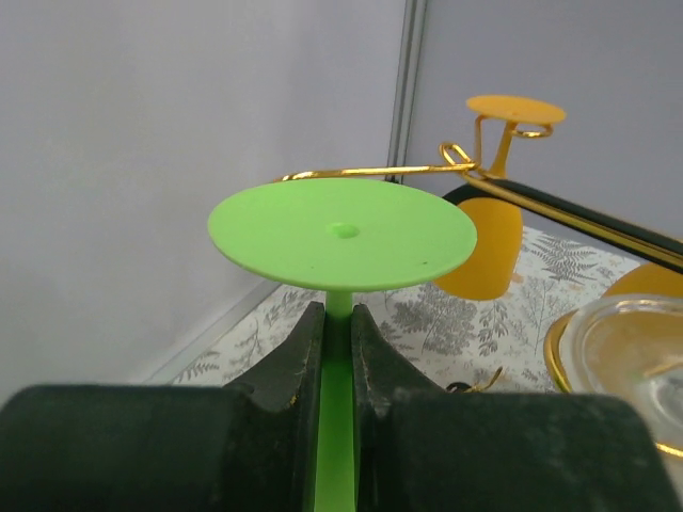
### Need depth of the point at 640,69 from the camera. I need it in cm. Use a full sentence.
The point at 640,69 has a depth from the camera of 58.0 cm.

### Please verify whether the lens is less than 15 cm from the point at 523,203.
no

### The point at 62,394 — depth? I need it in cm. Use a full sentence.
The estimated depth of the point at 62,394 from the camera is 3.5 cm.

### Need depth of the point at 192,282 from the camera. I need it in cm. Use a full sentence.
Looking through the camera, the point at 192,282 is about 46.8 cm away.

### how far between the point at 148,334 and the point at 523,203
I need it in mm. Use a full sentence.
The point at 523,203 lies at a distance from the point at 148,334 of about 386 mm.

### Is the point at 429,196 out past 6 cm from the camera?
yes

